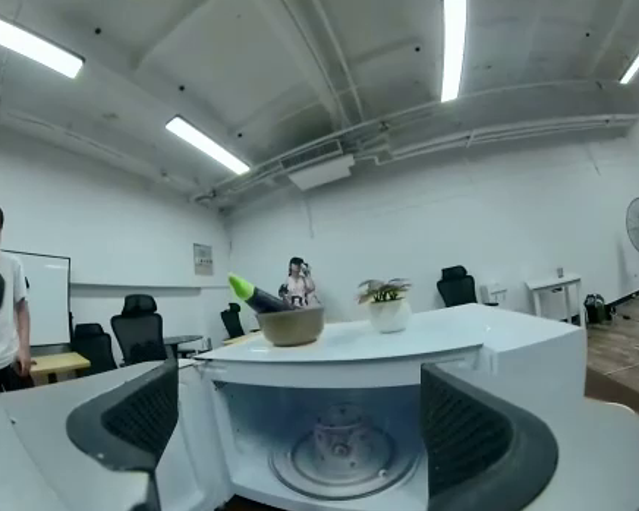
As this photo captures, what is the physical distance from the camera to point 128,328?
4.980 ft

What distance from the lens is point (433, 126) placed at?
3279 mm

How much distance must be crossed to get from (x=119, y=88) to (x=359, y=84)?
9.617ft

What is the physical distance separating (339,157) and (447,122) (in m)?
2.029

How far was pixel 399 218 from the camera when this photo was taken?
3454 mm

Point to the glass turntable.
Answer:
(340, 454)

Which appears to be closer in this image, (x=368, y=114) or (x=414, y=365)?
(x=414, y=365)

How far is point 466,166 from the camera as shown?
3184 mm

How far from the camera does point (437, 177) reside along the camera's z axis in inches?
131.00

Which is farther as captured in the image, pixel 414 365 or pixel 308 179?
pixel 308 179

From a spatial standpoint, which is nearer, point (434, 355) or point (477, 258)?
point (434, 355)

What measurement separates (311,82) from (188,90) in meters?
1.497

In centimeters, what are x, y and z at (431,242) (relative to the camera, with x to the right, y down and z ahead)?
(171.7, -20.6, 325.4)

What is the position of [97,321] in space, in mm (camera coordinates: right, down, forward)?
(-2691, 804, 1874)

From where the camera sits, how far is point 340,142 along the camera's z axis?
316.0 centimetres

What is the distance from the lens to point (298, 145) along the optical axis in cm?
361.0

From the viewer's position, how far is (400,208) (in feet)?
11.376

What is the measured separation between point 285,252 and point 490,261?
336.5cm
